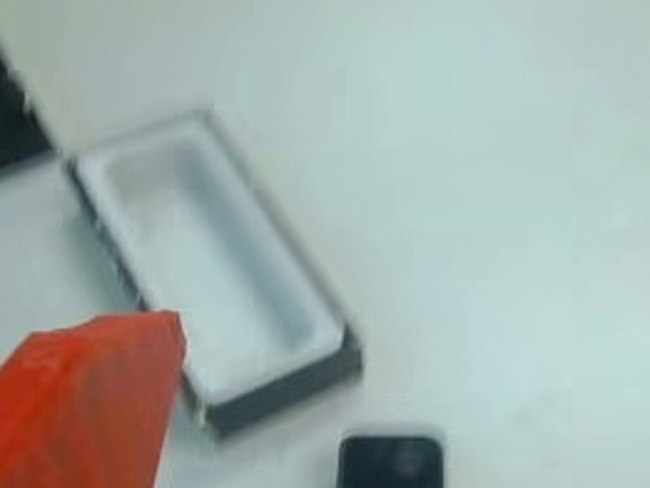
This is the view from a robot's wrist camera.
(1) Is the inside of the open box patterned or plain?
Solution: Plain, with no visible pattern
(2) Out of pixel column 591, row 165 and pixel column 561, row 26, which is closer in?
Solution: pixel column 591, row 165
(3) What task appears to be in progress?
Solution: The gripper appears to be handling or packing items around an open, empty box, although the exact task is unclear.
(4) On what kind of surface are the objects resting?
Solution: A plain, whitish flat surface
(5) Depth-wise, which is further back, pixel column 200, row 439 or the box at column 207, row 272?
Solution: the box at column 207, row 272
